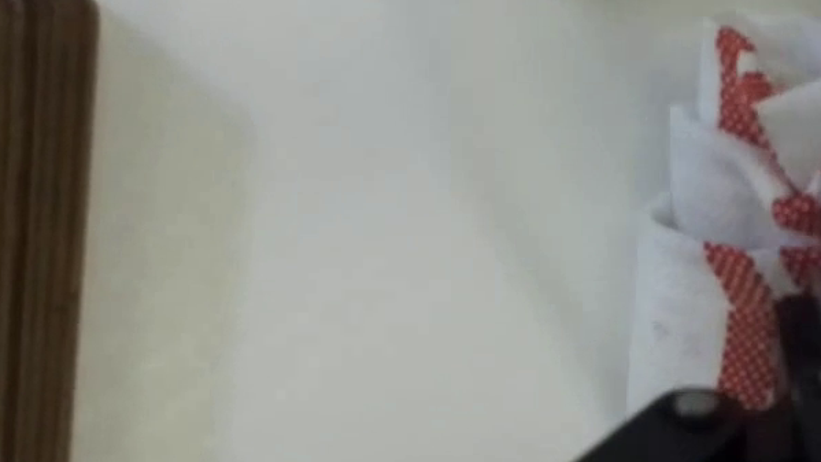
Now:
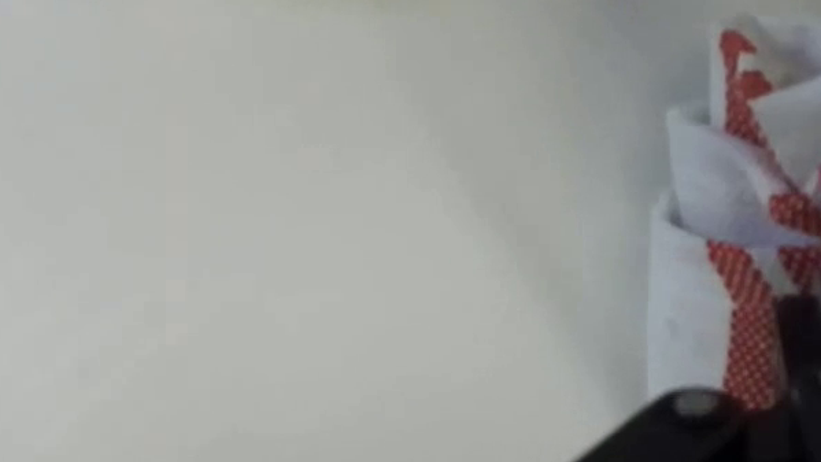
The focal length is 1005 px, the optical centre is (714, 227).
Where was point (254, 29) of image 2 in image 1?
[631, 53]
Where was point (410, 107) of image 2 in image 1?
hidden
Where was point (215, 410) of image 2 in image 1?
[539, 452]
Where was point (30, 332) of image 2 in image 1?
[353, 358]
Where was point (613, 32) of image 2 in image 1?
out of view
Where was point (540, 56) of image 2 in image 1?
out of view
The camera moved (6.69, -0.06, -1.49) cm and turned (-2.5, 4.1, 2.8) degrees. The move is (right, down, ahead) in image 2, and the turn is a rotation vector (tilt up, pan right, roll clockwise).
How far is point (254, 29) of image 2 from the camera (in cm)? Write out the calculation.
In image 1: (631, 53)
Lens distortion: small
Corrected for the turn = (631, 53) rotated by (2.5, -4.1, -2.8) degrees = (547, 12)
Parallax in x = 547 - 254 = 293 px
Pixels from centre = 547 - 714 = -167 px
Depth = (focal length * move right - pixels from centre * move ahead) / parallax = (1005 * 6.69 - (-167) * (-1.49)) / 293 = (6723.45 - 248.83) / 293 = 6474.62 / 293 = 22.1 cm
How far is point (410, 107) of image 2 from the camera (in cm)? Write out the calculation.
In image 1: hidden, so can't triangulate
Estimated depth: about 22.1 cm
